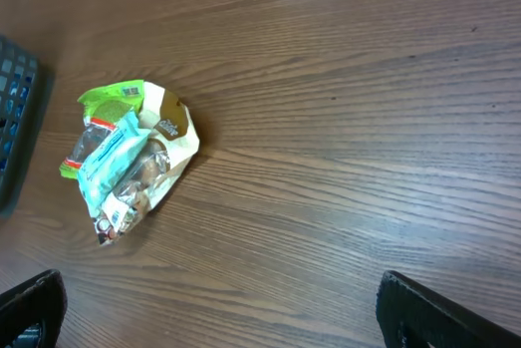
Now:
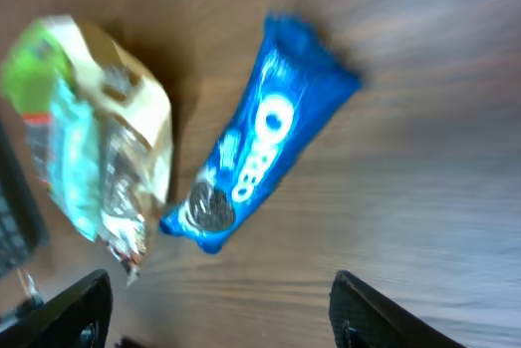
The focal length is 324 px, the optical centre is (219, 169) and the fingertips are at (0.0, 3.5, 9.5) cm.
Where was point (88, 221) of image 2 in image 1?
[98, 196]
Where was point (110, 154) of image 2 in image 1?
[140, 162]
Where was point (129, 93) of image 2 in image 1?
[174, 136]
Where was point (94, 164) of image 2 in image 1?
[128, 163]
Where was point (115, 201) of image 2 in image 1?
[124, 192]
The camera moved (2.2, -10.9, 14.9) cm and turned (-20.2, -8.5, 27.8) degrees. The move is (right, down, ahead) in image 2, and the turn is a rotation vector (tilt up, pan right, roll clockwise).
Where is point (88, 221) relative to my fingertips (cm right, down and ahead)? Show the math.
In image 1: (98, 196)
Lens distortion: small
Corrected for the turn = (98, 196) rotated by (20.2, 8.5, -27.8) degrees = (147, 126)
Disparity in y = 126 − 221 = -95 px
Pixels from centre = 126 − 169 = -43 px
Depth = (focal length × move down − pixels from centre × move ahead) / disparity = (324 × (-10.9) − (-43) × 14.9) / (-95) = (-3531.6 − (-640.7)) / (-95) = -2890.9 / (-95) = 30.4 cm
Right of the camera ≈ -12.4 cm
Down from the camera ≈ 5.0 cm
From the fingertips = (right, down, depth) − fingertips = (-12.4, 5.0, 30.4) − (0.0, 3.5, 9.5) = (-12.4, 1.5, 20.9) cm
Between the fingers? no
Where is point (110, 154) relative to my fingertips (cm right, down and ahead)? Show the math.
In image 1: (140, 162)
Lens distortion: small
Corrected for the turn = (140, 162) rotated by (20.2, 8.5, -27.8) degrees = (163, 77)
Disparity in y = 77 − 154 = -77 px
Pixels from centre = 77 − 169 = -92 px
Depth = (focal length × move down − pixels from centre × move ahead) / disparity = (324 × (-10.9) − (-92) × 14.9) / (-77) = (-3531.6 − (-1370.8)) / (-77) = -2160.8 / (-77) = 28.1 cm
Right of the camera = (x − centre x) × depth / focal length = (110 − 219) × 28.1 / 324 = -9.5 cm
Down from the camera = (y − centre y) × depth / focal length = (154 − 169) × 28.1 / 324 = -1.3 cm
From the fingertips = (right, down, depth) − fingertips = (-9.5, -1.3, 28.1) − (0.0, 3.5, 9.5) = (-9.5, -4.8, 18.6) cm
Between the fingers? no
